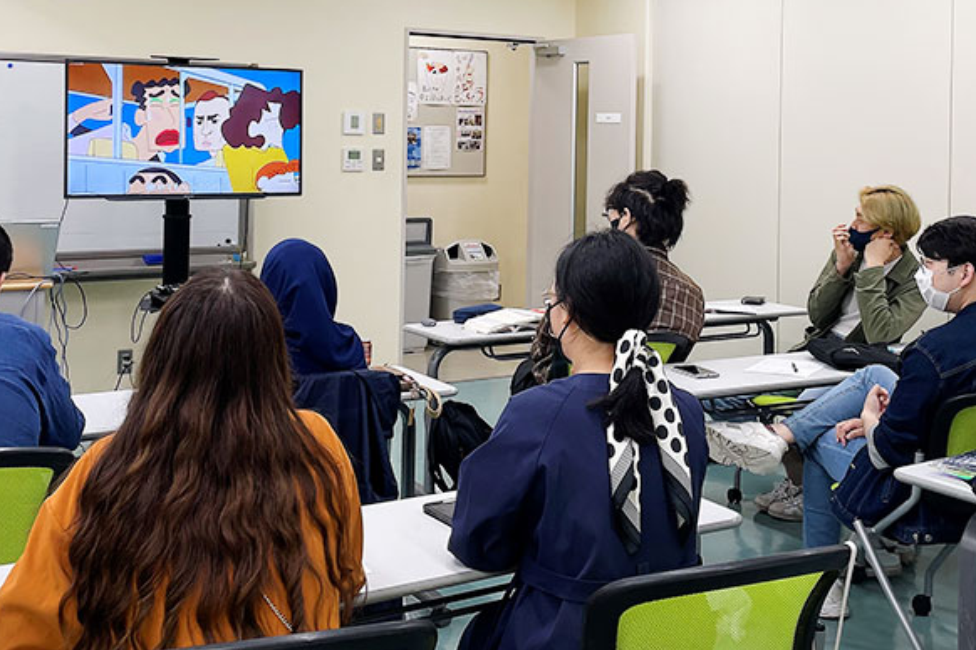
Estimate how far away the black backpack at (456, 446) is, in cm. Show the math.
Edge pixels: (479, 414), (433, 483)
Real span: about 23.4 cm
Span in the image = sqrt((479 - 433)^2 + (483 - 414)^2) = 83 px
Focal length: about 1190 px
Distance = focal length * real span / span in the image = 1190 * 23.4 / 83 = 335.5 cm
